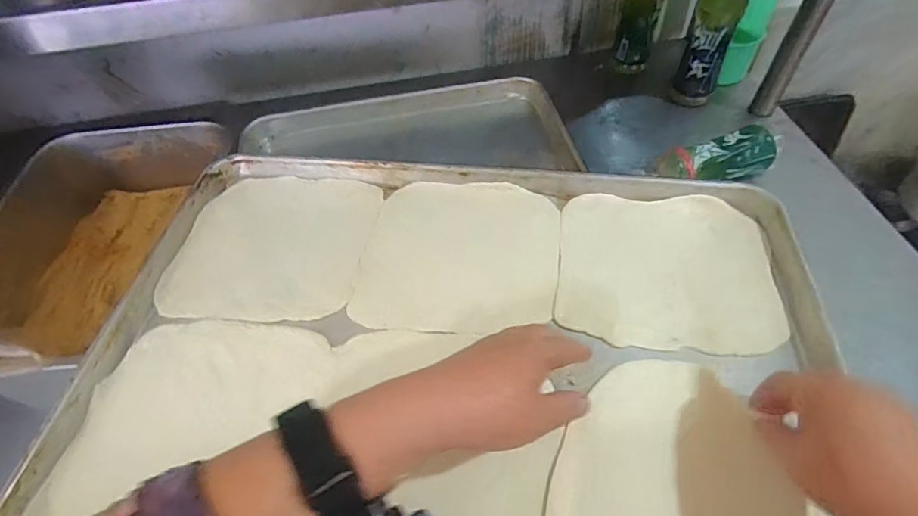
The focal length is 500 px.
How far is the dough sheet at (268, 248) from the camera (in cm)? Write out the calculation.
Endpoints: (158, 313), (380, 189)
Real span: about 25.9 cm
Span in the image = sqrt((380 - 158)^2 + (313 - 189)^2) = 254 px
Distance from the camera = focal length * real span / span in the image = 500 * 25.9 / 254 = 51.0 cm
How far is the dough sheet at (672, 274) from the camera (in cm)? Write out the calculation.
Endpoints: (553, 305), (788, 324)
Real span: about 22.3 cm
Span in the image = sqrt((788 - 553)^2 + (324 - 305)^2) = 236 px
Distance from the camera = focal length * real span / span in the image = 500 * 22.3 / 236 = 47.2 cm
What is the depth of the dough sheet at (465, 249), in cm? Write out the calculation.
Endpoints: (359, 261), (558, 260)
Real span: about 19.6 cm
Span in the image = sqrt((558 - 359)^2 + (261 - 260)^2) = 199 px
Distance from the camera = focal length * real span / span in the image = 500 * 19.6 / 199 = 49.2 cm
